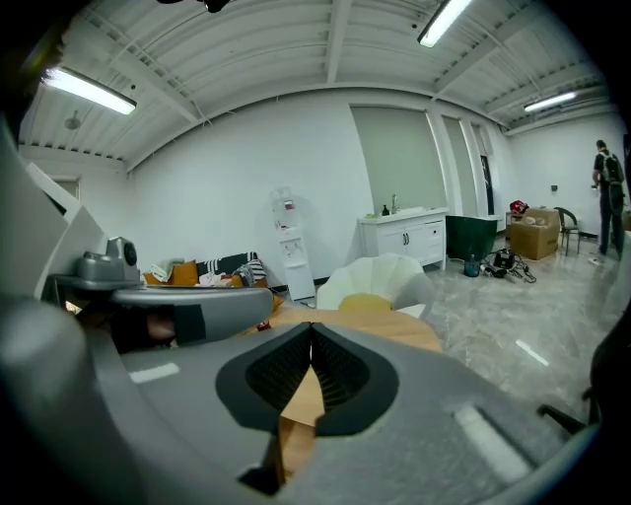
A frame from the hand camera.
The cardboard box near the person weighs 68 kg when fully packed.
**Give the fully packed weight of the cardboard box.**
68 kg

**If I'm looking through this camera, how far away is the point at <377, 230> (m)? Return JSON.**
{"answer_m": 1.40}

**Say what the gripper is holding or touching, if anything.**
Nothing that can be clearly seen

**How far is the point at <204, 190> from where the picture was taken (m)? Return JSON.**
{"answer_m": 1.69}

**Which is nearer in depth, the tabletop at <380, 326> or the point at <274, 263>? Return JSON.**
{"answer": "tabletop at <380, 326>"}

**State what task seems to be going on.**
No clear task can be made out, though the gripper is positioned near a wooden surface.

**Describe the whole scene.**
A wide-angle view from a gripper shows a bright white room with a ribbed ceiling, strip lights and a shiny grey floor. A pale scalloped chair stands by a wooden surface, with a white cabinet, a dark green tub and a cardboard box further back. A person wearing a backpack stands at the right, and cushions and striped fabric are at the left.

